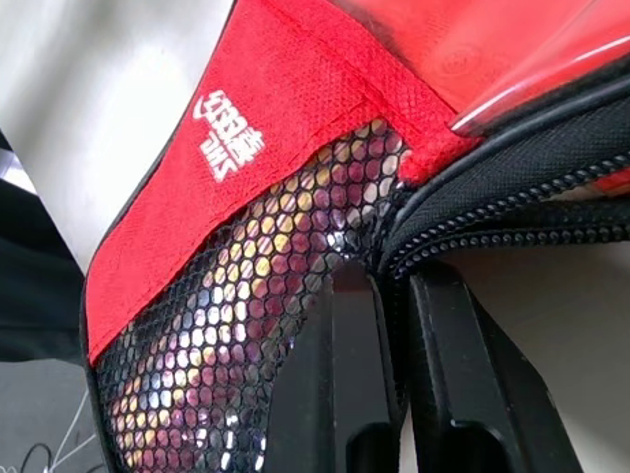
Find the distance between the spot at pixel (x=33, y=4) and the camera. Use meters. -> roughly 0.357 meters
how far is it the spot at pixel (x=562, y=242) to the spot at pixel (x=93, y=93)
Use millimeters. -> roughly 254 millimeters
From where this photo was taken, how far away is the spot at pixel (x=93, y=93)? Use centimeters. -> roughly 26.9 centimeters
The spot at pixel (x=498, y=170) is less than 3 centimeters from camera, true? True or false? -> false
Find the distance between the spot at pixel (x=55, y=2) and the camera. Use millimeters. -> roughly 332 millimeters
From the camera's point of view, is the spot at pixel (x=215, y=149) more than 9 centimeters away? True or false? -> true
